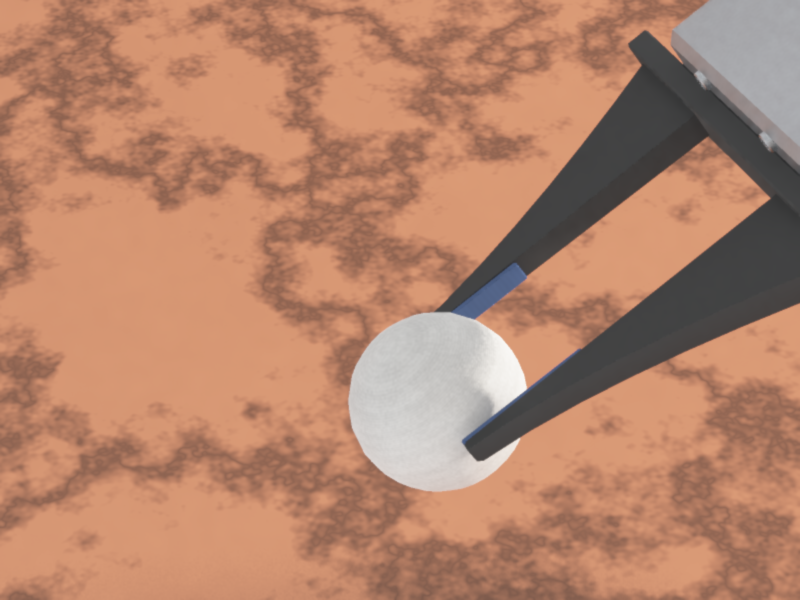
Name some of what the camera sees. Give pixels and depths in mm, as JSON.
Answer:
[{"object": "ball", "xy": [432, 399], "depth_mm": 504}]

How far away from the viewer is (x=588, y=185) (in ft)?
1.772

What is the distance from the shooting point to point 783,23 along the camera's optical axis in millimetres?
516

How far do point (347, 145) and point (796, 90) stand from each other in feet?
1.950

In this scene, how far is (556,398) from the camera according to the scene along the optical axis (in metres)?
0.498

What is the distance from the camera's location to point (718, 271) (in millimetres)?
493

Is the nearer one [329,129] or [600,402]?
[600,402]

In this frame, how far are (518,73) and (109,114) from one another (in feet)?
0.639

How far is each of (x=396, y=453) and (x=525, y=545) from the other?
38.1 centimetres

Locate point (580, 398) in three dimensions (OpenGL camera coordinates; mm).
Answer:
(38, -21, -499)

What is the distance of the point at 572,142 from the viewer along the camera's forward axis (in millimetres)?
1079

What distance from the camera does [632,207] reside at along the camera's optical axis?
1.041m

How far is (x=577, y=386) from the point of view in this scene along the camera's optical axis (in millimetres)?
497

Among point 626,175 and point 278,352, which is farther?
point 278,352

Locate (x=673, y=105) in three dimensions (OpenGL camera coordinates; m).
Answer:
(0.063, 0.045, -0.541)

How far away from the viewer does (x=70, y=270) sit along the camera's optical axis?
101.4 cm

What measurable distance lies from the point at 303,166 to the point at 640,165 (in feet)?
1.779
